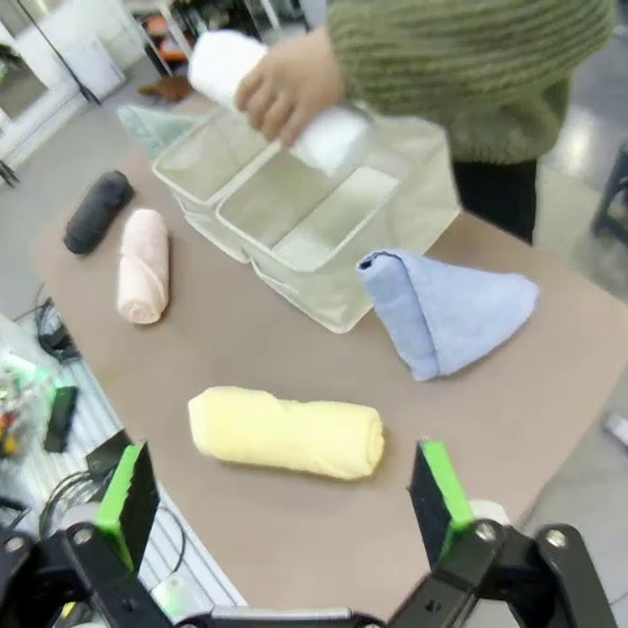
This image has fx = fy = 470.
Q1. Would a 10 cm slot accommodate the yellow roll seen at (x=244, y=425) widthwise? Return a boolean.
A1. true

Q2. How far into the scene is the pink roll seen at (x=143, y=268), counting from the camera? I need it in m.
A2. 0.763 m

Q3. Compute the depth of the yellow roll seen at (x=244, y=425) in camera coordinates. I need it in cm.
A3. 54.0 cm

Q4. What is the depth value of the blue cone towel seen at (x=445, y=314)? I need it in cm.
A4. 48.3 cm

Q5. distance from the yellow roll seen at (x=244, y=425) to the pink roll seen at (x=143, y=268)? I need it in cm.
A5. 35.6 cm

